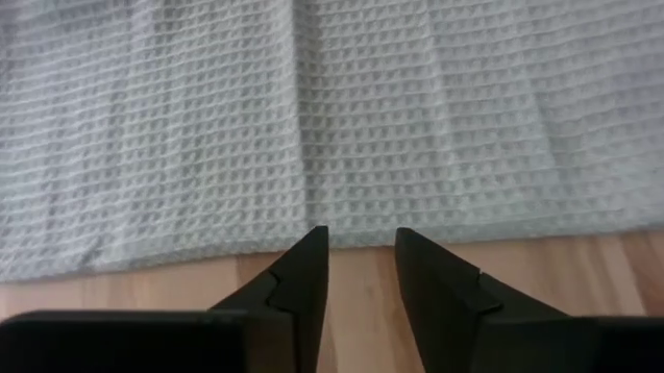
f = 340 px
The actual distance between the spot at column 332, row 227 and the spot at column 179, row 250 is close to 3.2 in.
The camera sees the spot at column 62, row 352 at a depth of 1.4 in.
The depth of the spot at column 508, row 322 is 2.0 in.
The spot at column 181, row 244 is more remote from the camera than the spot at column 401, row 333 by 1.0 in.
